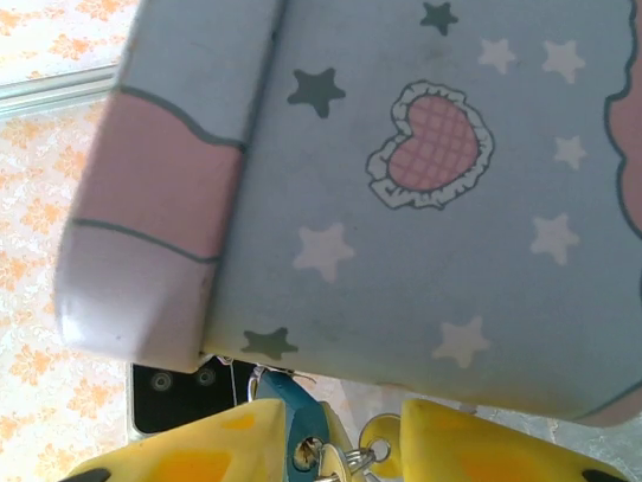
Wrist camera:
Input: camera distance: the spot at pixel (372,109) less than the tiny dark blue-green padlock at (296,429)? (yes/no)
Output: yes
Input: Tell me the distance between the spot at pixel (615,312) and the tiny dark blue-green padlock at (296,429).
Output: 7.7cm
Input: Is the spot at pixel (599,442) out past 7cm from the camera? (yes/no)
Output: yes
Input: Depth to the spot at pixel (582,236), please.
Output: 6.1cm
